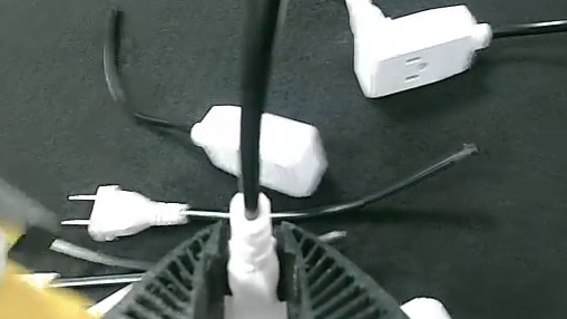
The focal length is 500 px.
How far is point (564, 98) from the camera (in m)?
0.217
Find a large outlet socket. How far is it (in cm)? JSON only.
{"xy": [416, 49], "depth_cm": 21.4}
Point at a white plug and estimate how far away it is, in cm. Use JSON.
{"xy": [251, 303], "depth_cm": 12.2}
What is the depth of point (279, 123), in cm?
20.5
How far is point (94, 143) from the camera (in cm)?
25.7
